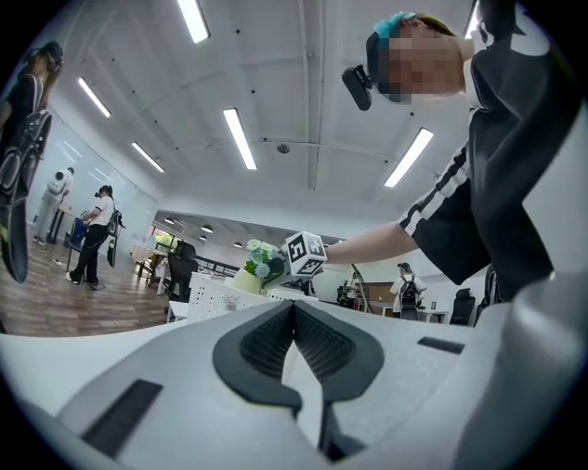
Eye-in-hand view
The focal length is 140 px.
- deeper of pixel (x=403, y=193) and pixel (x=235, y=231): Pixel (x=235, y=231).
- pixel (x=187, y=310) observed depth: 1.14 m.
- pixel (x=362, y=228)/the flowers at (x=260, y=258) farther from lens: Pixel (x=362, y=228).
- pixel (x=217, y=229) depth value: 5.90 m.
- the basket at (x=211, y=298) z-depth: 0.30 m.
